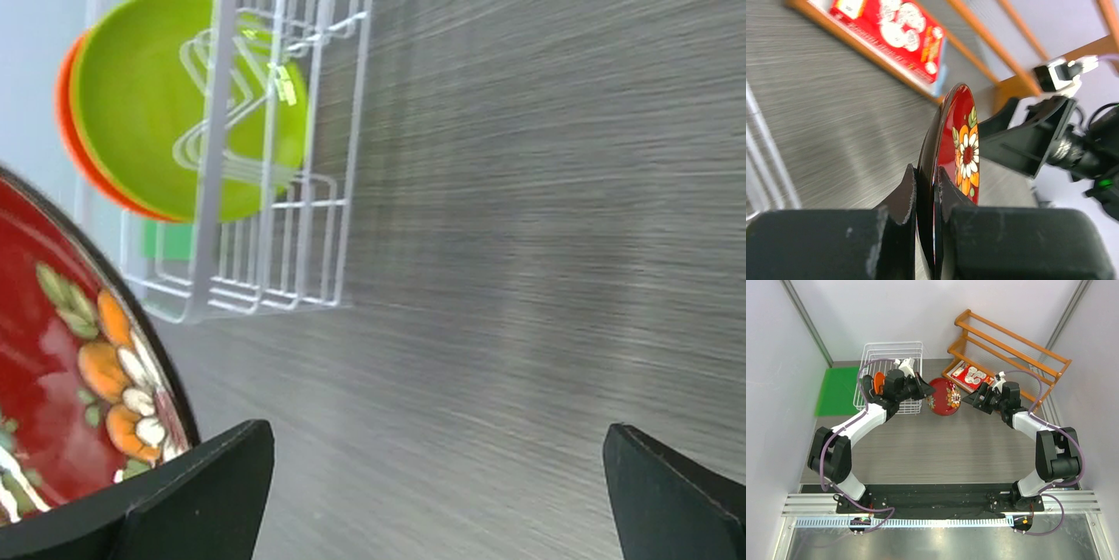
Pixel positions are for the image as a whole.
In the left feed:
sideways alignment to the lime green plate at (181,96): Left 18 cm.
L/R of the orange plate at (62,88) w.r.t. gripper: Left.
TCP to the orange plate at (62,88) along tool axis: 30 cm.
